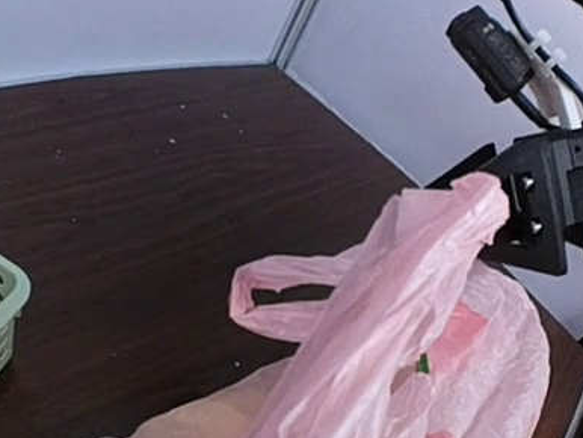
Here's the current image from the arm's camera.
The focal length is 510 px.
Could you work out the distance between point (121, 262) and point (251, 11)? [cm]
52.9 centimeters
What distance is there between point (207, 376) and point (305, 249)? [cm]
19.7 centimeters
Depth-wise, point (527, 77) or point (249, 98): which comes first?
point (527, 77)
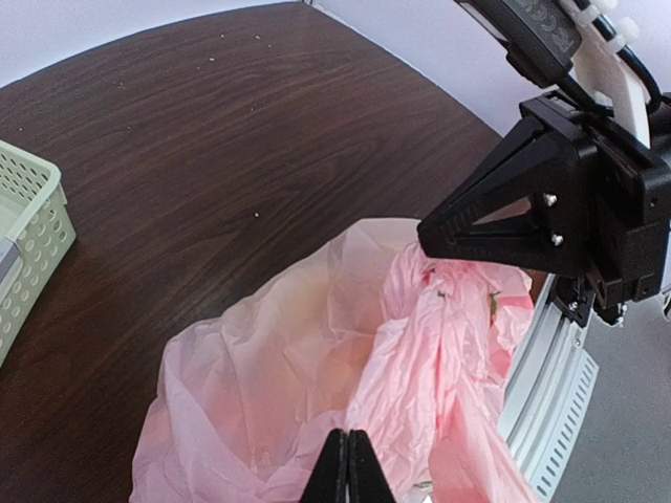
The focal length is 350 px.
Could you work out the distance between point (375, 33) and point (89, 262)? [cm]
68.1 centimeters
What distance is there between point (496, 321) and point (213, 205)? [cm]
25.8 centimeters
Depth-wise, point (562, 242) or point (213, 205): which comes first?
point (562, 242)
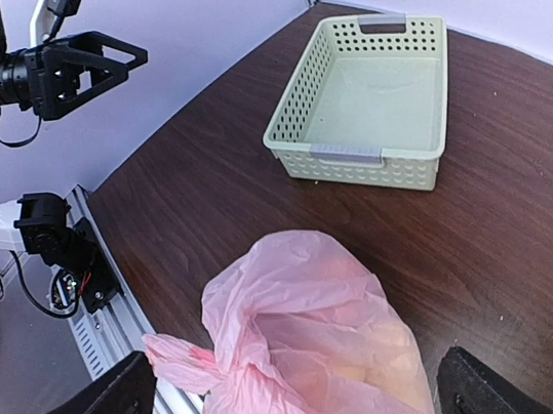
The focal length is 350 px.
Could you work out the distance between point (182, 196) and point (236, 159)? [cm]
10.2 centimeters
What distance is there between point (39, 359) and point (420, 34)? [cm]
81.4 centimeters
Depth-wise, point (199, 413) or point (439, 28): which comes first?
point (199, 413)
